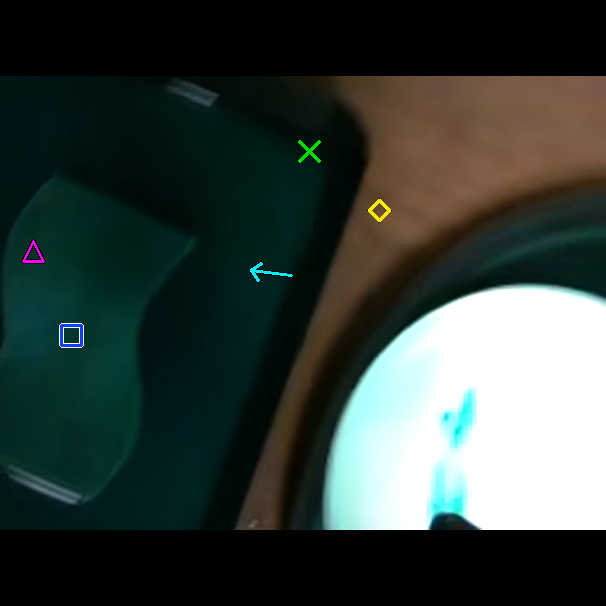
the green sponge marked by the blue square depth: 29.0 cm
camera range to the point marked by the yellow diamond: 36.5 cm
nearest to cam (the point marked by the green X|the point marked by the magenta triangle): the point marked by the magenta triangle
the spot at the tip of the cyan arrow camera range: 34.0 cm
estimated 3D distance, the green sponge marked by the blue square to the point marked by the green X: 14.3 cm
